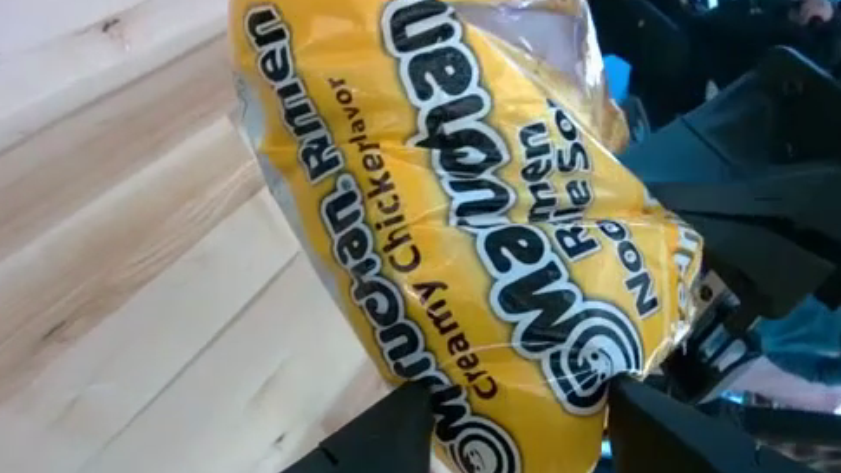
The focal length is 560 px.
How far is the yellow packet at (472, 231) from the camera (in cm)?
11.4
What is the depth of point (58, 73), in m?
0.243
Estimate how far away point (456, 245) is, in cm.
10.7
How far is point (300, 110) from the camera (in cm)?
11.0
